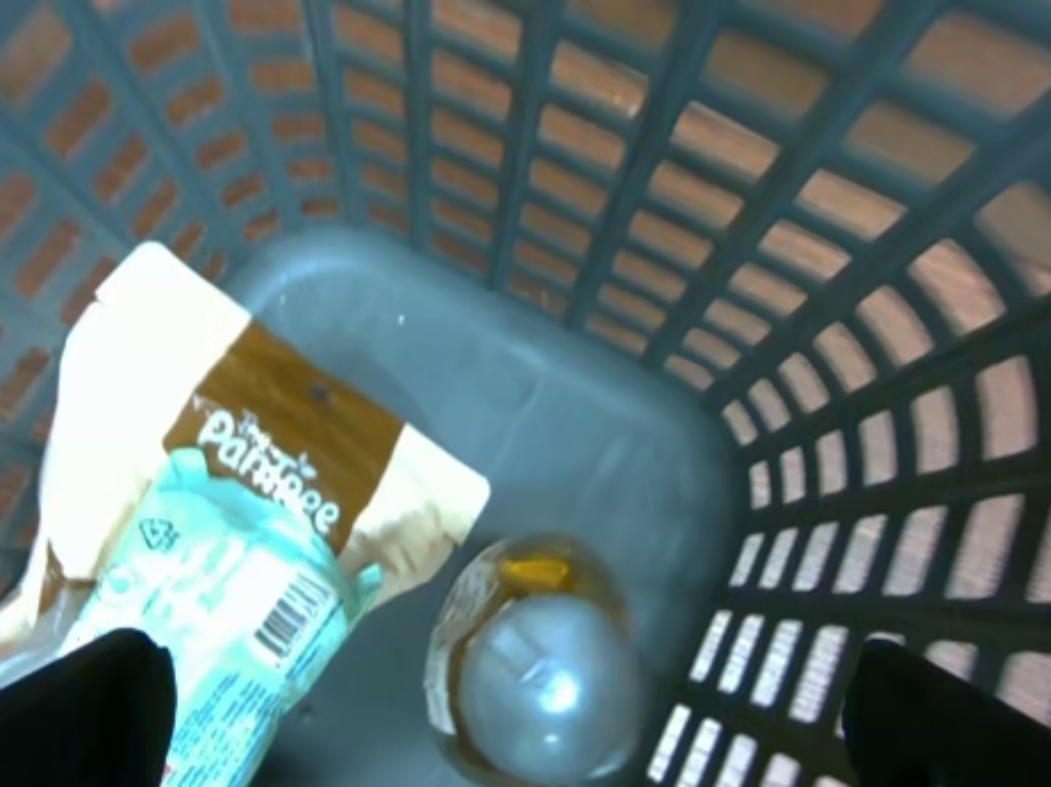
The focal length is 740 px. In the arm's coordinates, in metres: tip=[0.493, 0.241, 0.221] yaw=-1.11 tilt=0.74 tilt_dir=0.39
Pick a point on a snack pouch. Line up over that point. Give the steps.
Snack pouch: at (228, 594)
Going straight down, the gripper lands at: (483, 659)
Error right in the image ≈ -0.074 m
Error up in the image ≈ 0.013 m
Image right, in the arm's axes = (cos(yaw), sin(yaw)) = (cos(-1.11), sin(-1.11)) = (0.445, -0.896)
Image up, in the arm's axes = (-sin(yaw), cos(yaw)) = (0.896, 0.445)
Move = error right * image right + error up * image up = -0.074 * (0.445, -0.896) + 0.013 * (0.896, 0.445) = (-0.021, 0.072) m
New position = tip + move = (0.493, 0.241) + (-0.021, 0.072) = (0.472, 0.313) m
Length of the move = sqrt((-0.021)^2 + 0.072^2) = 0.075 m
Lined up before the move (within 0.02 m)? 0.075 >= 0.02, so no
